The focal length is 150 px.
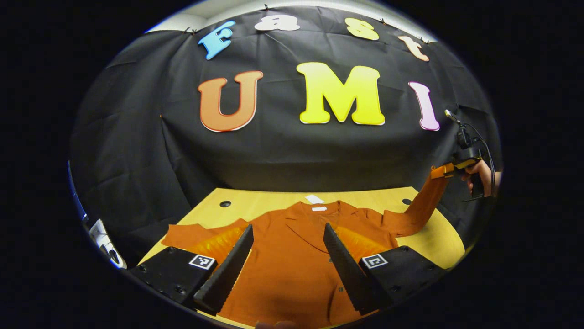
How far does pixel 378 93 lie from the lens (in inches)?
17.89

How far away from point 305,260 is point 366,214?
299 millimetres

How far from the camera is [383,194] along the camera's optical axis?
0.596m

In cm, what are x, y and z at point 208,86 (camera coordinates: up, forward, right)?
(42.9, 50.1, -38.9)

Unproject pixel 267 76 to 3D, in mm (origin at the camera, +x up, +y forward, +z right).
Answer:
(416, 481, -99)

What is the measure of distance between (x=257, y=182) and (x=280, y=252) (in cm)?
41.7

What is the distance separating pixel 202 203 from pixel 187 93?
2.091 ft

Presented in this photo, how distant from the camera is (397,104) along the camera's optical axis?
0.451 meters

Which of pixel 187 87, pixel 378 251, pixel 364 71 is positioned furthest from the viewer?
pixel 187 87

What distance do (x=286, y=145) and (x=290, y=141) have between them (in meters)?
0.023

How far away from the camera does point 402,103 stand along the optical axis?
0.442 m

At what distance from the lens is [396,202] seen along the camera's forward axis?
521 mm

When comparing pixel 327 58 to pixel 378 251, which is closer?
pixel 378 251

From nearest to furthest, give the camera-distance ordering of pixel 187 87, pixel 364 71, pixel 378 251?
pixel 378 251
pixel 364 71
pixel 187 87

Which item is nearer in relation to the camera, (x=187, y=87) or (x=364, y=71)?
(x=364, y=71)

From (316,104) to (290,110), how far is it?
104 mm

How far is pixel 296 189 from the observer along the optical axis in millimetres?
679

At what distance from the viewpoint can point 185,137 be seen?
590 mm

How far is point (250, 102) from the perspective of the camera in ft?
1.718

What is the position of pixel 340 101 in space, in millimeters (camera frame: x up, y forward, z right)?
(288, 490, 188)

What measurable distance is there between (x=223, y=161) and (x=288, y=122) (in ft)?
1.184

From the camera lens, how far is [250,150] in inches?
23.49
